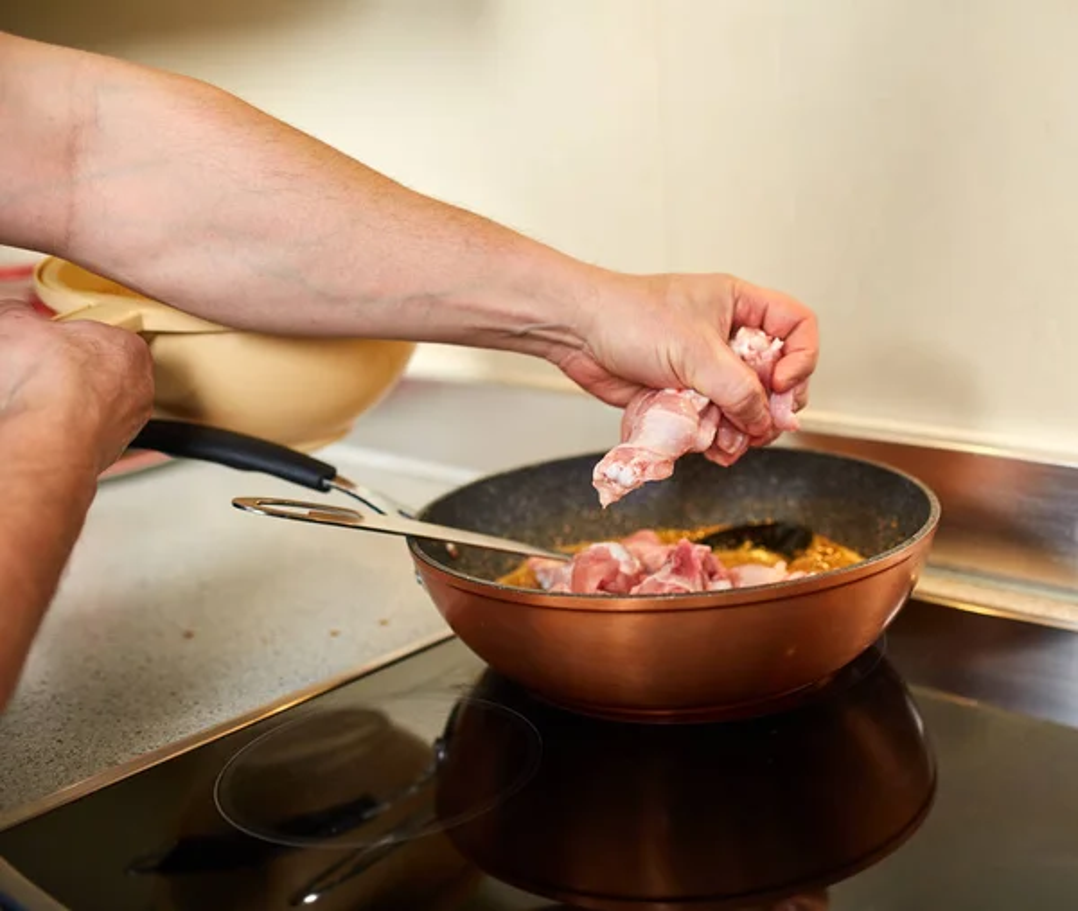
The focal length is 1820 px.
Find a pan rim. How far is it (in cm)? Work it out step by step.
Pixel: (690, 597)
Edges: (414, 557), (935, 529)
Size in pixels = √((935 − 414)² + (557 − 529)²) = 522 px
Real size ≈ 27.5 cm
Depth = focal length × real size / size in pixels = 1820 × 27.5 / 522 = 95.9 cm
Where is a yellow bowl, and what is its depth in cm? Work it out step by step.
Pixel: (236, 362)
Edges: (35, 290), (369, 408)
Size in pixels = √((369 − 35)² + (408 − 290)²) = 354 px
Real size ≈ 22.8 cm
Depth = focal length × real size / size in pixels = 1820 × 22.8 / 354 = 117.2 cm
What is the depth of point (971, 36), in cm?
113.9
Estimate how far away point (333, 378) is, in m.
1.19
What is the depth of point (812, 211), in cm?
124.9
